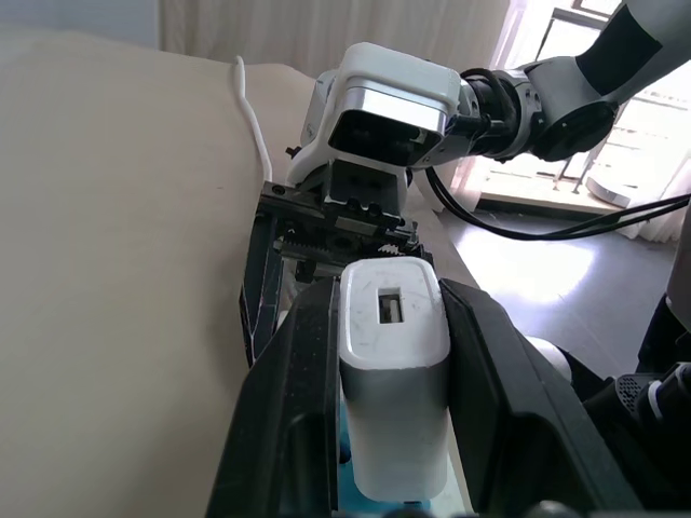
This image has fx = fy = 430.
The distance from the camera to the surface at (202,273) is 0.223 meters.
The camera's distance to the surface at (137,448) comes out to 0.145 meters.
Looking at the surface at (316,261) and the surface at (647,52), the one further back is the surface at (647,52).
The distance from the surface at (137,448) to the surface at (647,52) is 0.356 meters.
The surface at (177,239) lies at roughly 0.244 meters from the camera.
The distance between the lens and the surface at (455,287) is 0.093 meters.
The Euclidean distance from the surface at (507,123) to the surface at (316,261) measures 0.185 meters.
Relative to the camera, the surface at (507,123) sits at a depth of 0.300 meters.
